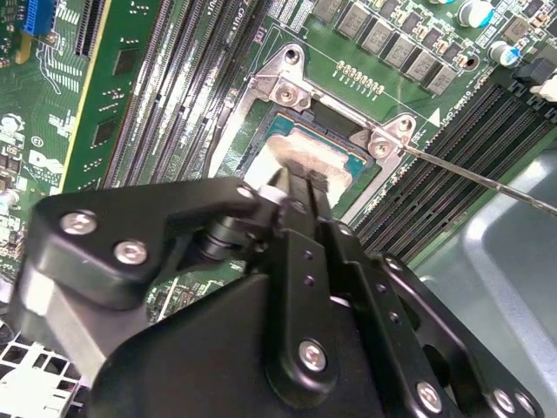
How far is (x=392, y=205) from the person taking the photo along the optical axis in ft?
0.552

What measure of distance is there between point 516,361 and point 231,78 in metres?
0.155

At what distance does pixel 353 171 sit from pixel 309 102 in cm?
3.7

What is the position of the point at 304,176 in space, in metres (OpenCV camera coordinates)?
(0.012, -0.014, 0.153)

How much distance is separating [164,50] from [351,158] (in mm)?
87

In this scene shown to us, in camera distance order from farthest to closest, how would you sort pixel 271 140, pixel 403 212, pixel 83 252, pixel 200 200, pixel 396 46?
1. pixel 403 212
2. pixel 271 140
3. pixel 396 46
4. pixel 200 200
5. pixel 83 252

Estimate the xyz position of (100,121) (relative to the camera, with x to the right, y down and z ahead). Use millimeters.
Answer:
(-65, -31, 126)

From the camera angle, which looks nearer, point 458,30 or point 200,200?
point 200,200

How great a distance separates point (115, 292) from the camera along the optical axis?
6.3 cm

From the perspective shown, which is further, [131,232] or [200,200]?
[200,200]

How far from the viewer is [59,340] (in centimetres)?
6.2

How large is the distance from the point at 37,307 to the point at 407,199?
0.152m

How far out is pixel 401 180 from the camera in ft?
0.533

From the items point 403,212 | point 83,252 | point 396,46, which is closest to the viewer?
point 83,252

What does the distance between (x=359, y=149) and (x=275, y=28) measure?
60mm

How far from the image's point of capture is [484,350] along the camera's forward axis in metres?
0.094

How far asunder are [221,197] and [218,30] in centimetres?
6.7

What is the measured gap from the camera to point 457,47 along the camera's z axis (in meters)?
0.129

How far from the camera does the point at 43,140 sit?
154 millimetres

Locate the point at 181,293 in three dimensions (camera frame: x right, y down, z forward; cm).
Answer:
(-5.9, 5.3, 21.2)

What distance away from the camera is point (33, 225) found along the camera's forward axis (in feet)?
0.207

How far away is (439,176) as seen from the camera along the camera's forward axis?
15.8 centimetres

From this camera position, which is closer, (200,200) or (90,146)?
(200,200)
